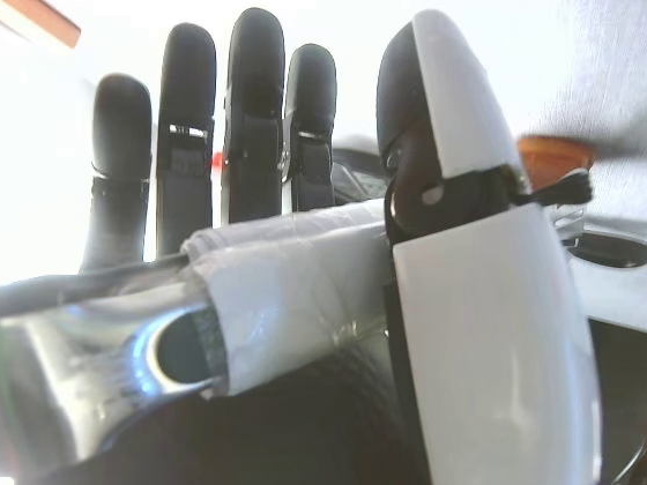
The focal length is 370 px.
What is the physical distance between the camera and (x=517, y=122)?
188 millimetres

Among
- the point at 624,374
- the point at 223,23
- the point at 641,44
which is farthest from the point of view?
the point at 624,374

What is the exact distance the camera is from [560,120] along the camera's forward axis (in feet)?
0.571

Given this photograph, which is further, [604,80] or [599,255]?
[599,255]

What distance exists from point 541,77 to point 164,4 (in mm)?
182

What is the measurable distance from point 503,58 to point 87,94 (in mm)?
349

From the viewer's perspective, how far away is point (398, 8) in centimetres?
14.6

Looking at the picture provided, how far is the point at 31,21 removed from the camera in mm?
212

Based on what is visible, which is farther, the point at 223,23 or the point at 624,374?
the point at 624,374

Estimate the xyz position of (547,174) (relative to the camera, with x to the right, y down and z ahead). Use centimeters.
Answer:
(11.0, -3.3, 18.1)

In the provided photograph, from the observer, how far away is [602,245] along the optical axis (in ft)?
0.810

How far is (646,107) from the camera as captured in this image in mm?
147

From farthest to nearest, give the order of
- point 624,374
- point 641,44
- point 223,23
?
1. point 624,374
2. point 223,23
3. point 641,44

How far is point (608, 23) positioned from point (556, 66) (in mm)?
25

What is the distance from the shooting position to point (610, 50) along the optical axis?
0.130 m

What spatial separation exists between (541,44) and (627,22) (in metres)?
0.027

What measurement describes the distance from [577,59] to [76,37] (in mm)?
279

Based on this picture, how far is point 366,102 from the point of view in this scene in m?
0.216

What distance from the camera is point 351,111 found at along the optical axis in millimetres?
231

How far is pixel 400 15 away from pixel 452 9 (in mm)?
20

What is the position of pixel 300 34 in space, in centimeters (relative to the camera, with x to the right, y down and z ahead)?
(-1.1, -9.9, 17.9)

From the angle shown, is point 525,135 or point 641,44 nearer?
point 641,44

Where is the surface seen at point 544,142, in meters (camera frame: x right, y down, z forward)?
(0.112, -0.051, 0.188)
